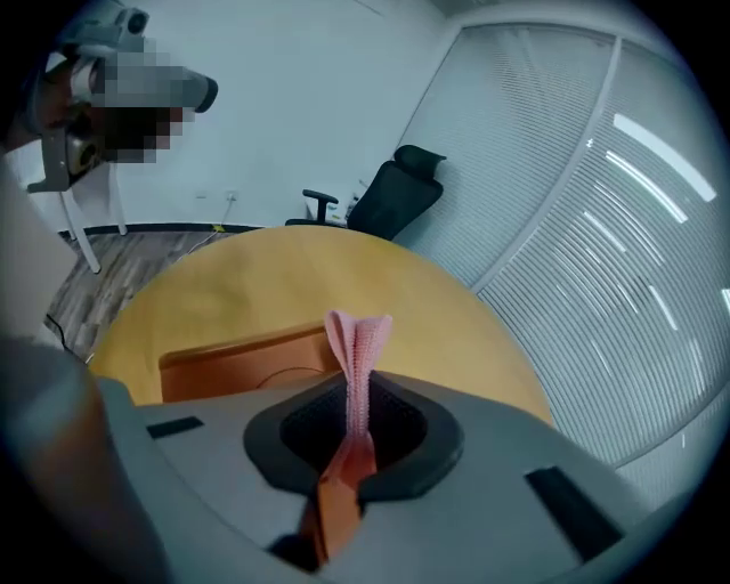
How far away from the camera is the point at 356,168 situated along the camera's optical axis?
4.415 ft

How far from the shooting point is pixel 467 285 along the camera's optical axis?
2.641 ft

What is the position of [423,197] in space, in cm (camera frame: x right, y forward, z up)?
(31.6, 83.1, 48.4)

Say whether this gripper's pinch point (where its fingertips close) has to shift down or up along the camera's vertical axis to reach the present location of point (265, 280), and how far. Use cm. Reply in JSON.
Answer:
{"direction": "up", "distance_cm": 6.7}

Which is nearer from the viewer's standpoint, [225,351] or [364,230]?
[225,351]

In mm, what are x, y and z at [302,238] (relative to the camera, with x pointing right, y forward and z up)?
(-147, 389, 118)

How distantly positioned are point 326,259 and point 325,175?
134.7 centimetres

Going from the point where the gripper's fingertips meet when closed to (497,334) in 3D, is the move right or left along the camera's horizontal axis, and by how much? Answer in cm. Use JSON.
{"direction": "right", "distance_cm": 44.6}

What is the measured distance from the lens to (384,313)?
324 mm

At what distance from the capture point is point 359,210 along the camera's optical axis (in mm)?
1152

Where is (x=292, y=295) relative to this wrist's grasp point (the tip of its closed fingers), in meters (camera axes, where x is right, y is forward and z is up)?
(-0.108, 0.156, 0.041)

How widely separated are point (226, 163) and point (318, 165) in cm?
75.2

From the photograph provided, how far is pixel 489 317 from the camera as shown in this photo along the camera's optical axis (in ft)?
1.758

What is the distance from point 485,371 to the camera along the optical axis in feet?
1.051

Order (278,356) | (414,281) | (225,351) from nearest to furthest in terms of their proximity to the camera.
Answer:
(225,351) → (278,356) → (414,281)

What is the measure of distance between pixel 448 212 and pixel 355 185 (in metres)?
0.980

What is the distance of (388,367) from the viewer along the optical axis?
24.0 centimetres

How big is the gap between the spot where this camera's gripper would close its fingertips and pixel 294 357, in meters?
0.056

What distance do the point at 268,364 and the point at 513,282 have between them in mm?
871

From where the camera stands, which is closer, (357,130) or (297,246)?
(297,246)

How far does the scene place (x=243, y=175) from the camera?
3.508 feet

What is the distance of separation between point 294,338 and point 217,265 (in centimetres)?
22.1

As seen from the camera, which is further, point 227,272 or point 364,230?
point 364,230

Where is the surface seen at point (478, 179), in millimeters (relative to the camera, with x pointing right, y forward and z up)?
(585, 702, 559)

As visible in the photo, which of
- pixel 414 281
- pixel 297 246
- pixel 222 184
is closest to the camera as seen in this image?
pixel 297 246

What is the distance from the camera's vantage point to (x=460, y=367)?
299 mm

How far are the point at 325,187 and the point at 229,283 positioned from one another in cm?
149.1
